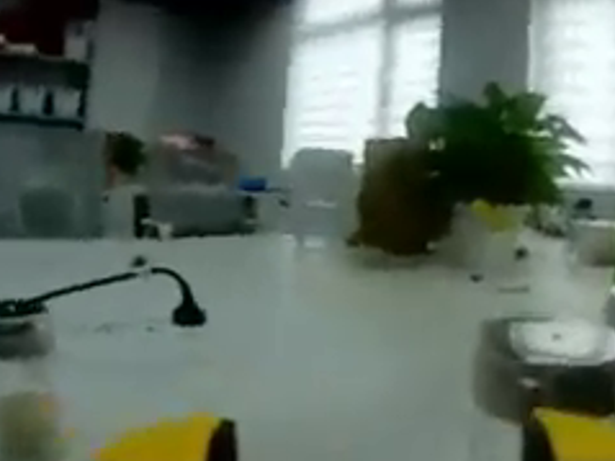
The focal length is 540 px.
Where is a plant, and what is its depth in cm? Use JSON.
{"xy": [497, 150], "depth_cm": 99.9}
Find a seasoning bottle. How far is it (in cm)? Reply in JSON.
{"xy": [11, 330], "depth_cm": 21.7}
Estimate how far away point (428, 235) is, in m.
1.14
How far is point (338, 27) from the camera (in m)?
4.14
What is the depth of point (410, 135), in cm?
116.2
